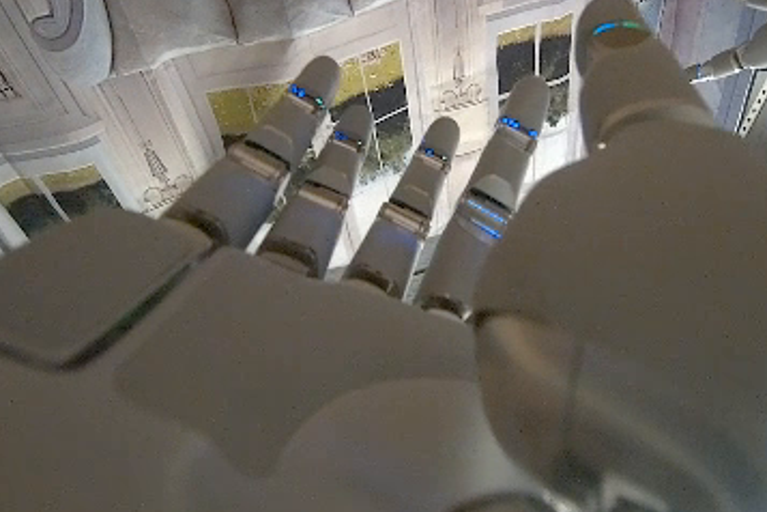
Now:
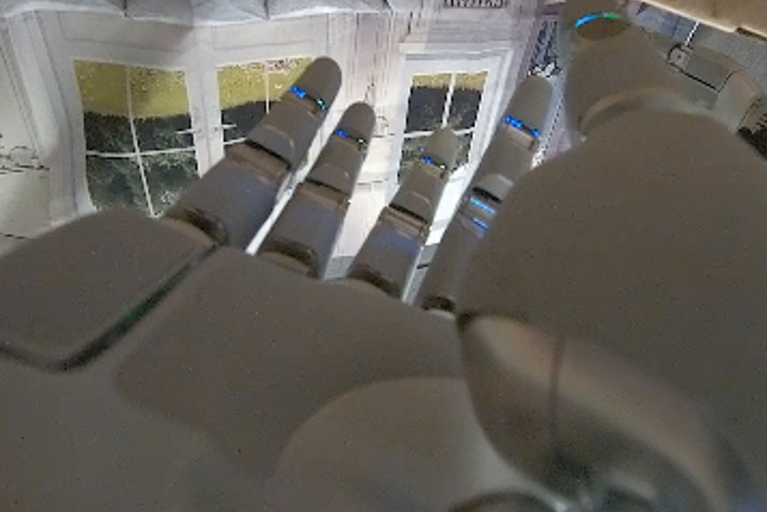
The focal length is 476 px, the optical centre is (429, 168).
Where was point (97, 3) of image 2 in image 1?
[216, 39]
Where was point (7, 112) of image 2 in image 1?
[167, 149]
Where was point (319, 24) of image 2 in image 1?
[399, 8]
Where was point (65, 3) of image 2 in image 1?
[191, 46]
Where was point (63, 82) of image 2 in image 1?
[202, 114]
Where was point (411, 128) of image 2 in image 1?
[503, 89]
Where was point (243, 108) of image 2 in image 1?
[347, 103]
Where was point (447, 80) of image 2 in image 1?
[532, 32]
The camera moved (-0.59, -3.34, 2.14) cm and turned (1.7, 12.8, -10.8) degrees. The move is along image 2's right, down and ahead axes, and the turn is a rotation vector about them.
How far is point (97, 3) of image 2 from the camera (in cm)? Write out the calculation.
In image 1: (216, 39)
Lens distortion: small, but non-square pixels can throw off triangulation
Depth by eye ≈ 64.0 cm
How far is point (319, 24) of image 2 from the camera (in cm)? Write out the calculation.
In image 1: (399, 8)
Lens distortion: small, but non-square pixels can throw off triangulation
Depth by eye ≈ 75.9 cm
